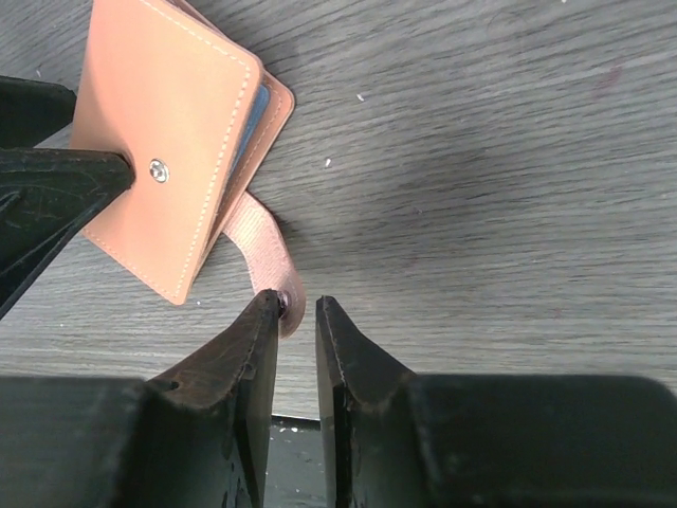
Distance from camera to the spot at <675, 342>: does it exceed 20 centimeters?
=> no
Distance from camera to the spot at <296, 488>: does it exceed 51 centimeters?
=> no
Distance from camera to the spot at <635, 72>: does it exceed 5.7 centimeters?
=> yes
Distance from camera to the spot at <433, 253>: does it exceed 6.3 centimeters?
=> yes
